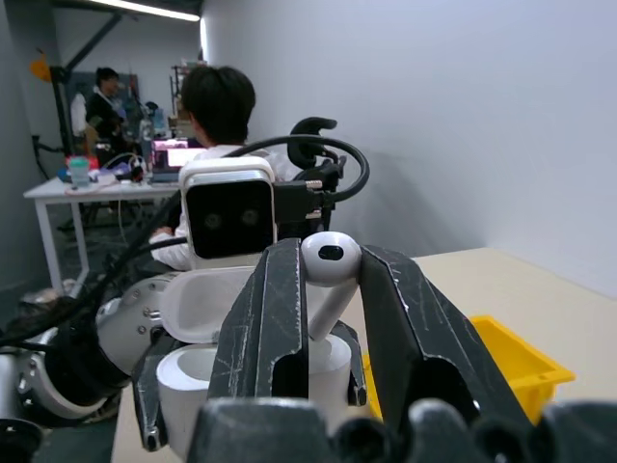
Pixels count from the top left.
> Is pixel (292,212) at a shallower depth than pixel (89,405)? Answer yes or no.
yes
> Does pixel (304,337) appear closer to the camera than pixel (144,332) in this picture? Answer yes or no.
yes
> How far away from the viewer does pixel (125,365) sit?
10.2 inches
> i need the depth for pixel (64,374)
10.1 inches
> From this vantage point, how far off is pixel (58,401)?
10.1 inches
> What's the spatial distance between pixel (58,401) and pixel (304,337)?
10.9 inches
